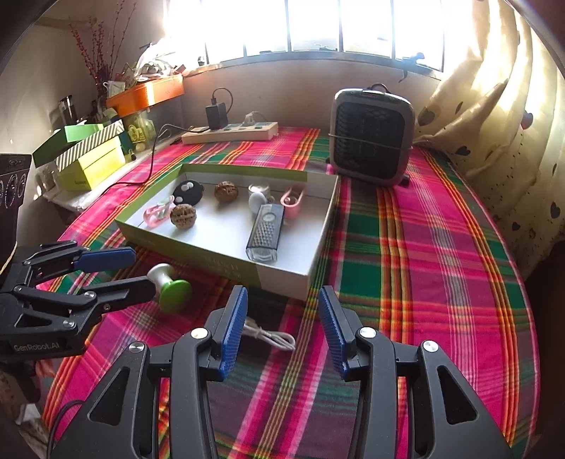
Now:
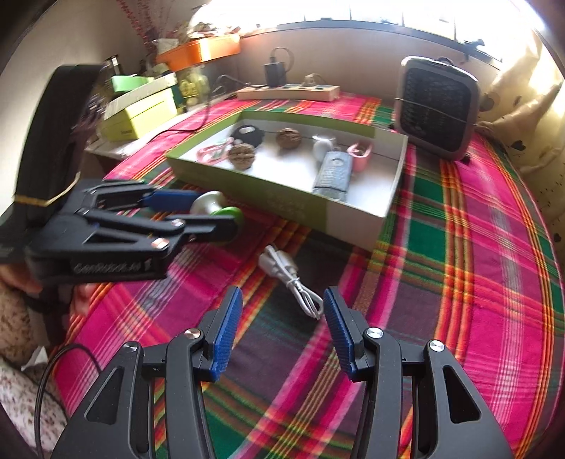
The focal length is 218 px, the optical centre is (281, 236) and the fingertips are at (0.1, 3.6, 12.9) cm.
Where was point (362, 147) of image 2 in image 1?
[295, 192]
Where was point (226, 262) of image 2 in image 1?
[179, 323]
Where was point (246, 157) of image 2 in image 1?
[187, 218]
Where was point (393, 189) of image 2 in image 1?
[321, 239]
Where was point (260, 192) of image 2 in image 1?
[199, 257]
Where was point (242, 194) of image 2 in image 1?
[185, 257]
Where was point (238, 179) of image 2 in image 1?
[179, 246]
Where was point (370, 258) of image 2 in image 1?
[305, 306]
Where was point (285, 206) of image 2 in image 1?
[223, 268]
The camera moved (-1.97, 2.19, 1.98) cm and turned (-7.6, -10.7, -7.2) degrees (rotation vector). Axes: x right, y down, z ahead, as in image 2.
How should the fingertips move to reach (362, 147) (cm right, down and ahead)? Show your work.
Match in image 1: (295, 192)
Lens distortion: too large to triangulate
Depth ≈ 21.4 cm
Right of the camera ≈ 9.0 cm
Down from the camera ≈ -9.9 cm
From the fingertips = (right, down, depth) - fingertips = (9.0, -9.9, 21.4) - (0.1, 3.6, 12.9) = (8.9, -13.5, 8.5) cm
Would the fingertips close on that exact spot? no
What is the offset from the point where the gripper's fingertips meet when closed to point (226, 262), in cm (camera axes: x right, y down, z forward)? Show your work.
Match in image 1: (179, 323)
Lens distortion: too large to triangulate
Depth ≈ 15.7 cm
Right of the camera = (x - centre x) · depth / focal length = (226 - 281) · 15.7 / 218 = -4.0 cm
Down from the camera = (y - centre y) · depth / focal length = (262 - 236) · 15.7 / 218 = 1.9 cm
From the fingertips = (right, down, depth) - fingertips = (-4.0, 1.9, 15.7) - (0.1, 3.6, 12.9) = (-4.1, -1.7, 2.8) cm
Would the fingertips close on that exact spot? no
